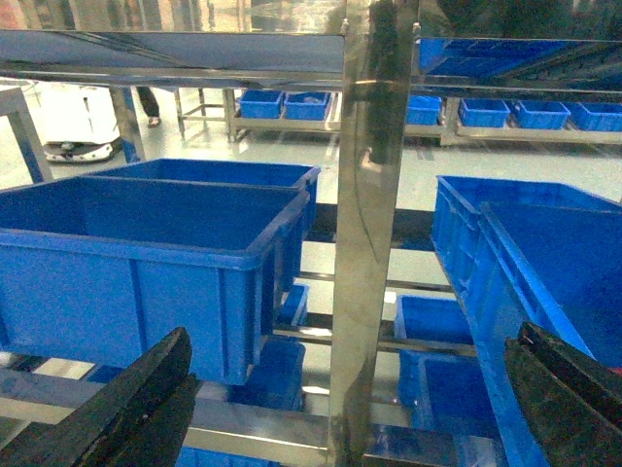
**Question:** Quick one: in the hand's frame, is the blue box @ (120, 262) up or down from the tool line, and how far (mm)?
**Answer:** down: 160 mm

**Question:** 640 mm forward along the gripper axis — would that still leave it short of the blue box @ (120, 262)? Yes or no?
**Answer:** no

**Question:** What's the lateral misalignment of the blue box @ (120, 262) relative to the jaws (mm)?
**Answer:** left: 219 mm

